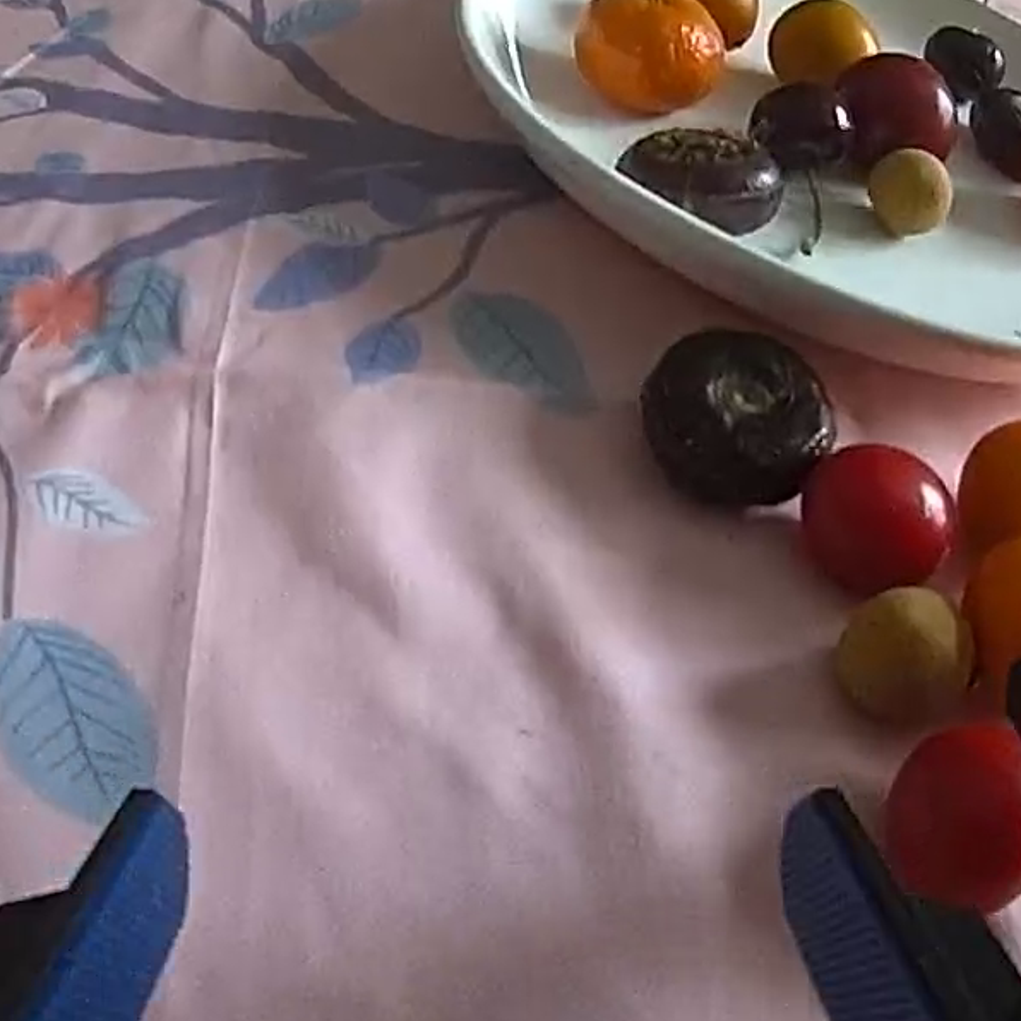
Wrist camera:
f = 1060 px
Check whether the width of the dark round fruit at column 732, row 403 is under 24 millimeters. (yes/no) no
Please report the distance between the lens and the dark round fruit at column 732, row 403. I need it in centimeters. 20.8
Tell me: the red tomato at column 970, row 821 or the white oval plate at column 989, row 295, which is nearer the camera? red tomato
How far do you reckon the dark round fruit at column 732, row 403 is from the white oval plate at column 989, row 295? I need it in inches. 4.5
